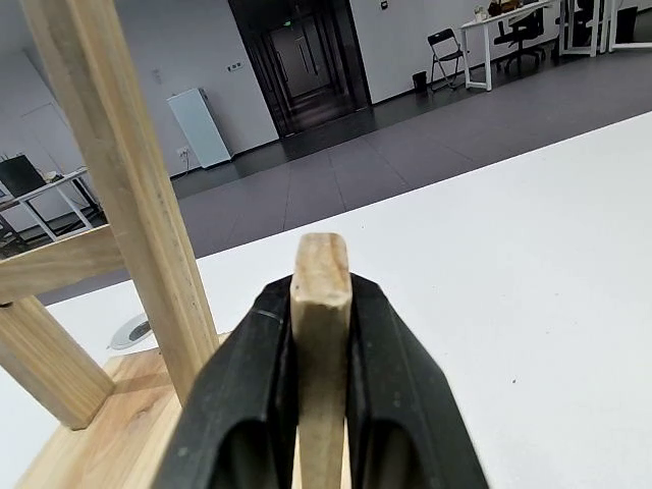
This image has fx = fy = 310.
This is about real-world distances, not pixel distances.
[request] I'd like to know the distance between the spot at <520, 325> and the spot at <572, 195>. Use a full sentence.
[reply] The distance separating the spot at <520, 325> and the spot at <572, 195> is roughly 18.0 cm.
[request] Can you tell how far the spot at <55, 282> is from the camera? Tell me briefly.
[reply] The camera depth at the spot at <55, 282> is 18.7 cm.
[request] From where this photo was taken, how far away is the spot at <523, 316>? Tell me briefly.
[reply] The spot at <523, 316> sits 20.8 cm from the camera.
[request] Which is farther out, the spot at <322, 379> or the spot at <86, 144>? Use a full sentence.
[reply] Between the spot at <322, 379> and the spot at <86, 144>, the greater distance from the camera belongs to the spot at <86, 144>.
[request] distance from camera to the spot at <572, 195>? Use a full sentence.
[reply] The z-distance from the camera to the spot at <572, 195> is 29.8 cm.
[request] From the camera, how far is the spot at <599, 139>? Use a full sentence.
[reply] The spot at <599, 139> appears at a camera distance of 37.2 cm.
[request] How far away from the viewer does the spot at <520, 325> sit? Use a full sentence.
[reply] The distance between the lens and the spot at <520, 325> is 20.3 cm.
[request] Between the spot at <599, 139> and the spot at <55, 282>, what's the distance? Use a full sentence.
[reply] The segment joining the spot at <599, 139> and the spot at <55, 282> has a length of 55.4 cm.
